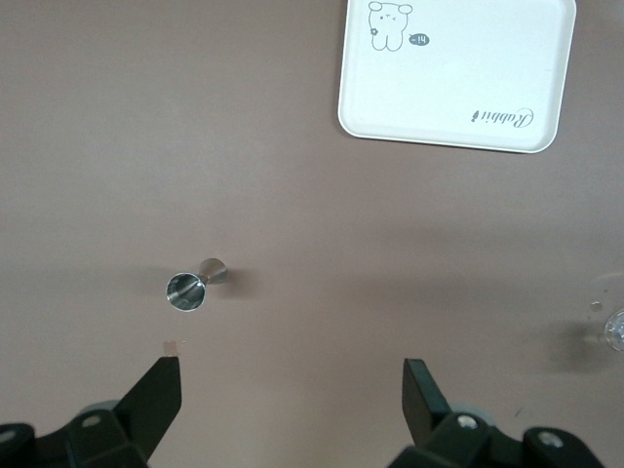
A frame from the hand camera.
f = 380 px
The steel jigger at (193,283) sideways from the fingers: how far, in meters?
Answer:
left 0.144 m
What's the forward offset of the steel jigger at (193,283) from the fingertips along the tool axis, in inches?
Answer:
around 12.3 in
